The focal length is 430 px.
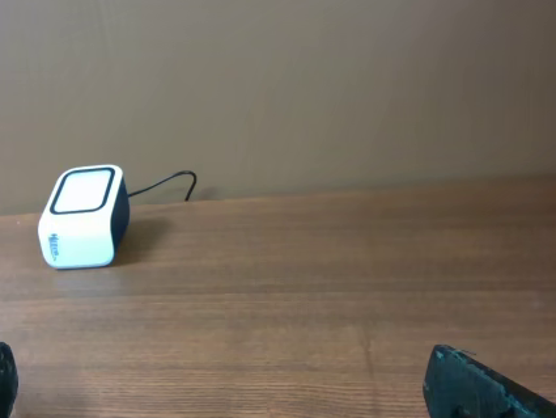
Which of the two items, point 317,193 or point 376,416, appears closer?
point 376,416

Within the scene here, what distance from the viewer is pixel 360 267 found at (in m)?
0.456

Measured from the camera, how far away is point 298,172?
64.0 cm

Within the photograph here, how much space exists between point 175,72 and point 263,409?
44.6 cm

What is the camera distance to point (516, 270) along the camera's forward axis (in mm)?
439

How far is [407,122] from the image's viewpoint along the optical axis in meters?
0.613

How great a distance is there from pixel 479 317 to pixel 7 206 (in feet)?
2.219

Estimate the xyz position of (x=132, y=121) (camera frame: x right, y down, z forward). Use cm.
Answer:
(-21.2, -12.8, 59.8)

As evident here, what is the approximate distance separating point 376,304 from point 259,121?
315 millimetres

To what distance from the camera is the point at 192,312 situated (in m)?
0.401

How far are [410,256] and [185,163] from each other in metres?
0.340

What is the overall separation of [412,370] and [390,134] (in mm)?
370

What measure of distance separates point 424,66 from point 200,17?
0.299m

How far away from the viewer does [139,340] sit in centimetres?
36.9

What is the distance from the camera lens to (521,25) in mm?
566

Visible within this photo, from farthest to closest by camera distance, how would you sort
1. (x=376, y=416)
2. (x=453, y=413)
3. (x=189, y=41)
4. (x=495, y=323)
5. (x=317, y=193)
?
(x=317, y=193), (x=189, y=41), (x=495, y=323), (x=376, y=416), (x=453, y=413)

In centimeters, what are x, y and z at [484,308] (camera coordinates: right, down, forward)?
(17.6, 8.6, 39.2)

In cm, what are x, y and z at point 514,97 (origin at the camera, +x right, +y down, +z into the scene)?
(31.0, -14.7, 60.4)

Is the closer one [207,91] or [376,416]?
[376,416]

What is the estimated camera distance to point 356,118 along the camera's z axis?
0.609m

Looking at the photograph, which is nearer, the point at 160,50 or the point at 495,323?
the point at 495,323

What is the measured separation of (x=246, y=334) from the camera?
371mm

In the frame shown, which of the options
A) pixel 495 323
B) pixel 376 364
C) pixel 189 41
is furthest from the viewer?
pixel 189 41
